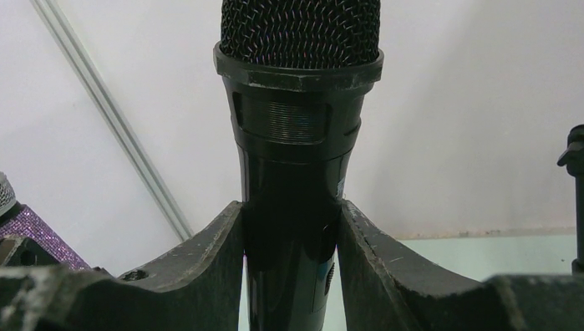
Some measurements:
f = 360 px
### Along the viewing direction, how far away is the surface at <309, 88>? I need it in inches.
3.7 inches.

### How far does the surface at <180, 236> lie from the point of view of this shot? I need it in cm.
95.0 centimeters.

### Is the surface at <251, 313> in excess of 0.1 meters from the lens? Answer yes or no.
Yes.

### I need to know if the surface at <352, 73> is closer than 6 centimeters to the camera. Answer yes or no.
No.

